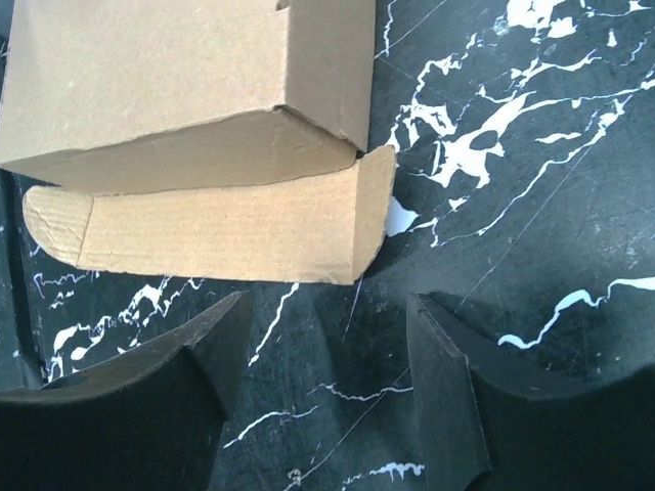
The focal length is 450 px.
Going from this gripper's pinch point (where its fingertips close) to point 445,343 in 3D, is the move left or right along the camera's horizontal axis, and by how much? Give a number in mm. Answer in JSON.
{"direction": "right", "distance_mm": 26}

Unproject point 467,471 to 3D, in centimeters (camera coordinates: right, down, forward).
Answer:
(2.4, 3.8, 7.3)

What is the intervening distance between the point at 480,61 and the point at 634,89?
48 mm

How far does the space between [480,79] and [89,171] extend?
0.583 ft

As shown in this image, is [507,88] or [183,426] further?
[507,88]

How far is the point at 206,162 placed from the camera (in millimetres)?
179

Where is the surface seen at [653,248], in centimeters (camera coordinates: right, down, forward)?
(9.1, 0.1, 11.8)

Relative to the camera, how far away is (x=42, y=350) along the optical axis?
0.288 meters

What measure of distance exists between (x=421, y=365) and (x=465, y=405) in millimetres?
40

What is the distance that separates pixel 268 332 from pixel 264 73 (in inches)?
4.11

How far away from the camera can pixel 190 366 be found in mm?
92

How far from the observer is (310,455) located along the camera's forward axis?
0.171 metres

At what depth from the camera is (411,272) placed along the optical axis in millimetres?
156

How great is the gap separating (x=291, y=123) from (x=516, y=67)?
7.7 cm

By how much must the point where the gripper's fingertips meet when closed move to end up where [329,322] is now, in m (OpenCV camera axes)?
(0.001, 0.011, 0.024)

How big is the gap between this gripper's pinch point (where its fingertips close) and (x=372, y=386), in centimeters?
3.8

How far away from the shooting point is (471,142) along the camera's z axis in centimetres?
15.0

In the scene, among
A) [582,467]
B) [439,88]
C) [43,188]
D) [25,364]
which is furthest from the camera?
[25,364]

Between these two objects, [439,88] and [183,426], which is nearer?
[183,426]

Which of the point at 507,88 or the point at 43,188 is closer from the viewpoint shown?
the point at 507,88

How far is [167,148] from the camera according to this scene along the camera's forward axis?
17.3 cm

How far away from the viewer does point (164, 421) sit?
78 mm

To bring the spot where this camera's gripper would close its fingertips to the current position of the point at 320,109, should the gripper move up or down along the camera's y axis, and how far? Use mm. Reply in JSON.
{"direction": "up", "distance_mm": 63}

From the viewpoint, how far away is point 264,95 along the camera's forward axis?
132mm

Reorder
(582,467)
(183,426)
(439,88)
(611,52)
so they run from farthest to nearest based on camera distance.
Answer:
(439,88)
(611,52)
(183,426)
(582,467)

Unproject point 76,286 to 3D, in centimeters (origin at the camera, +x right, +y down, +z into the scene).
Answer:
(-15.0, 2.5, 27.0)

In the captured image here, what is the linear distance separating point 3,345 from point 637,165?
0.381 m
